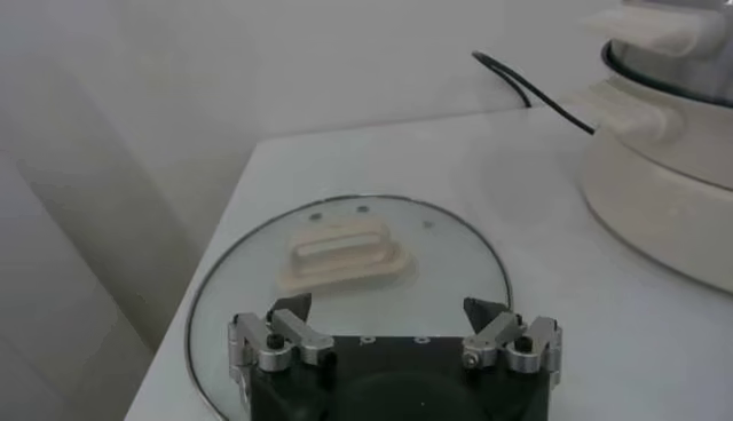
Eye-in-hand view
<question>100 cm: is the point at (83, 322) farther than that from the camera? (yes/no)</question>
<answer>No</answer>
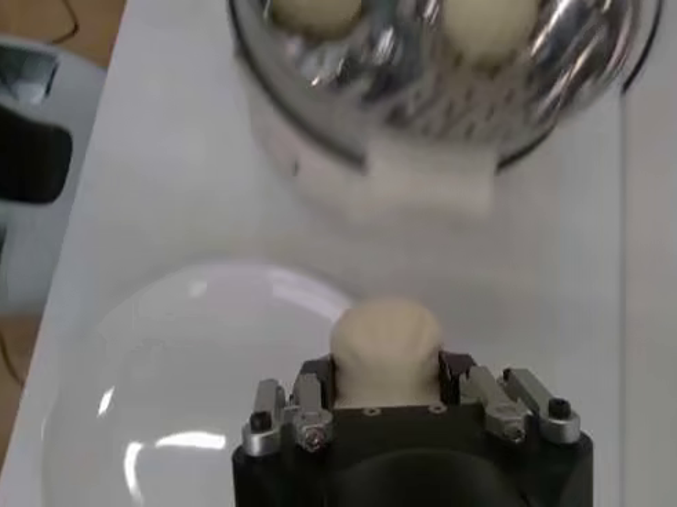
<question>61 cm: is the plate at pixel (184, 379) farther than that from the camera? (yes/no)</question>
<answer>No</answer>
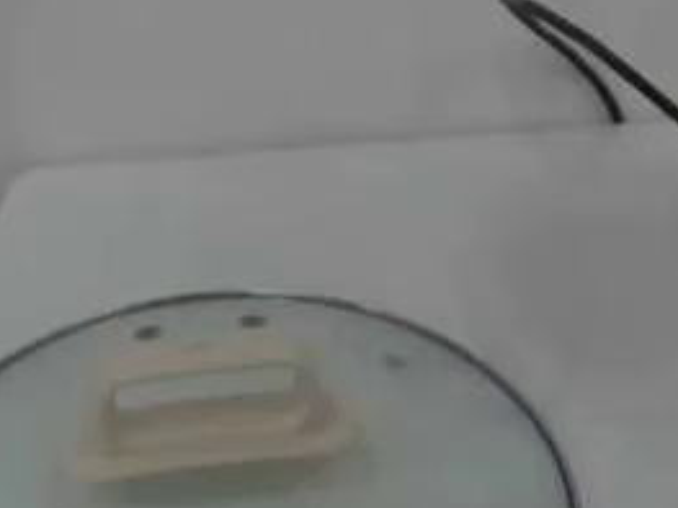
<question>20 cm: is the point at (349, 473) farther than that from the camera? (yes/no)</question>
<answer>Yes</answer>
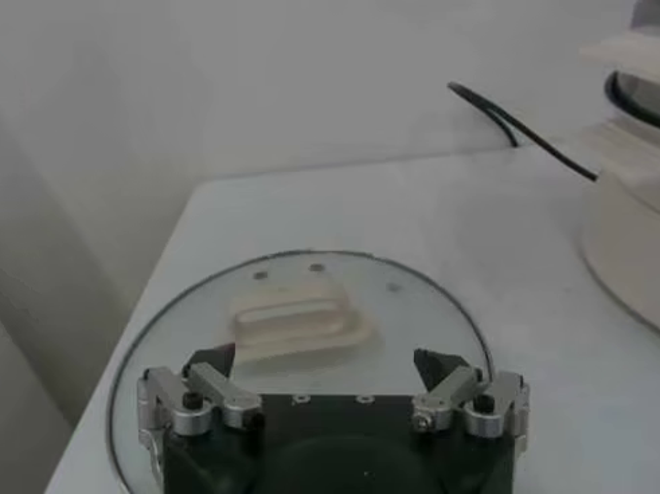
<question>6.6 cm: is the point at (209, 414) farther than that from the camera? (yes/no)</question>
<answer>Yes</answer>
